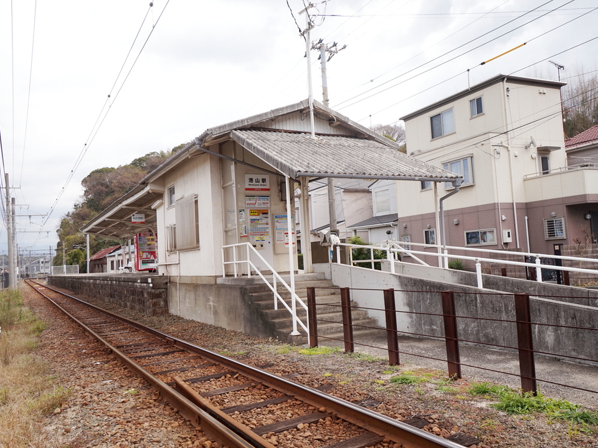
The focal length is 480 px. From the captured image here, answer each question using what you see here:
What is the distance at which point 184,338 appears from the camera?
11.1 meters

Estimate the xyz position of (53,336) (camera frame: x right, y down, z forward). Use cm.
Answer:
(-656, 301, 1275)

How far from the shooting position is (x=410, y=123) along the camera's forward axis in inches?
1053

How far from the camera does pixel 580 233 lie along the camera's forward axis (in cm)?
2110

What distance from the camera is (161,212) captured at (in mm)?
18048

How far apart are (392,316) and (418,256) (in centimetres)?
1887

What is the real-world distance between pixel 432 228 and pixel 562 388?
64.9 feet

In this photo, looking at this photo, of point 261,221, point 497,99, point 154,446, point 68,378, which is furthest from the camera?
point 497,99

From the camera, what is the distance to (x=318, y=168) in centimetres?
945

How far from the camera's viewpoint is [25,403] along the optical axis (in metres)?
6.06

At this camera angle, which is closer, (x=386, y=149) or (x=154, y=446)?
(x=154, y=446)

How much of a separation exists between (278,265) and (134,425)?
315 inches

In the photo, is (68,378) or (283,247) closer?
(68,378)

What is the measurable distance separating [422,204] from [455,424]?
867 inches

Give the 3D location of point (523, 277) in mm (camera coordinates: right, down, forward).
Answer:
(8590, 2037, 18551)

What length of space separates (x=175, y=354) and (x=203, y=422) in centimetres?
442

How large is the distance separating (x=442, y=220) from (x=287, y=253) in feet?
13.6

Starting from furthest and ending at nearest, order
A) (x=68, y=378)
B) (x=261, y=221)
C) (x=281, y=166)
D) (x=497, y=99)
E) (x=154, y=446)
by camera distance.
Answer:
(x=497, y=99) → (x=261, y=221) → (x=281, y=166) → (x=68, y=378) → (x=154, y=446)

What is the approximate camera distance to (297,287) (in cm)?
1151

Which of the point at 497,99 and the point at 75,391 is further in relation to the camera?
the point at 497,99

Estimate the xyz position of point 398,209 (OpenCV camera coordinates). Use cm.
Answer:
(570, -84, 2753)

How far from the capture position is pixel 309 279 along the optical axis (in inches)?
474

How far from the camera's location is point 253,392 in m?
6.12
